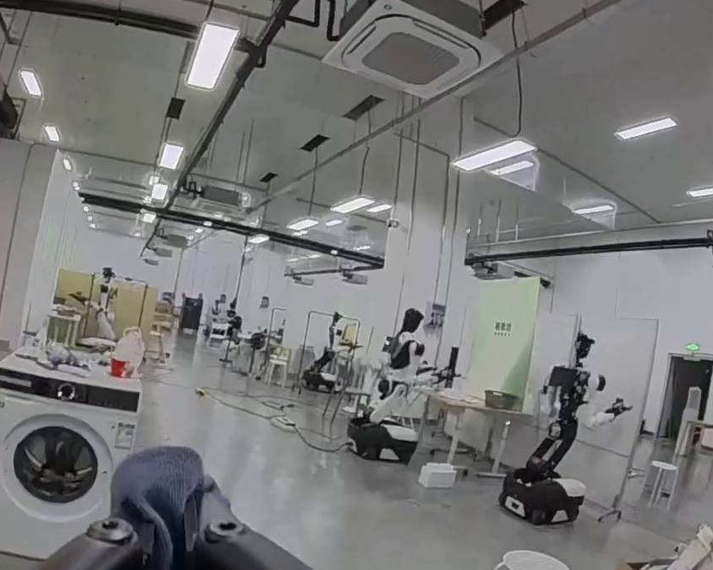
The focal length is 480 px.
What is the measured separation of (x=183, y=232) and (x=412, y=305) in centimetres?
376.3

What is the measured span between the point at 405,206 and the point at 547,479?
471.4 cm

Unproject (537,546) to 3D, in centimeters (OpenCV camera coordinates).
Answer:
(140.3, 174.4, 298.4)

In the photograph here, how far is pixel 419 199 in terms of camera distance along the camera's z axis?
23.855ft

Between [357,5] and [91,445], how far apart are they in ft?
10.478

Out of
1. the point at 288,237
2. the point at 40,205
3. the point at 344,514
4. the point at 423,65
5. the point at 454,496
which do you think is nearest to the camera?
the point at 344,514

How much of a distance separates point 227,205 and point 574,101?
5.873 meters

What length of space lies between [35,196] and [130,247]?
1.880m

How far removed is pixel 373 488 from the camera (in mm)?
3734

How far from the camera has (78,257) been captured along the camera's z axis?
6.529 metres

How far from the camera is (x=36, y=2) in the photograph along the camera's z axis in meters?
3.090

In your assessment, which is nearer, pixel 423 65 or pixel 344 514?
pixel 344 514

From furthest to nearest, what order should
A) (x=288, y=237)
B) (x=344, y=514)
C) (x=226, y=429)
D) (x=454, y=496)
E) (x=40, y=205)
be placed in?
(x=288, y=237) > (x=40, y=205) > (x=226, y=429) > (x=454, y=496) > (x=344, y=514)

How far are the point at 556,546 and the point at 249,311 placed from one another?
5.766 metres

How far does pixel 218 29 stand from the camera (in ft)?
10.936

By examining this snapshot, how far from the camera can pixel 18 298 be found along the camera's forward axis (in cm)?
512.0

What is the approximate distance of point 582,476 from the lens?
414.9cm

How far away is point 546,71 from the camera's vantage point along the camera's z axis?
618.3 centimetres

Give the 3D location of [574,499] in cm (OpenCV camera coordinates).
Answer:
(190.1, 165.2, 352.6)

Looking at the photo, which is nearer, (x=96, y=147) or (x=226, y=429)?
(x=226, y=429)

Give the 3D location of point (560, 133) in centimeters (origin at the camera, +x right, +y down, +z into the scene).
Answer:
(363.1, -247.8, 768.5)

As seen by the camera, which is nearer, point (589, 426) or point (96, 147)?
point (589, 426)

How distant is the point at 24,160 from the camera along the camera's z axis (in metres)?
5.183
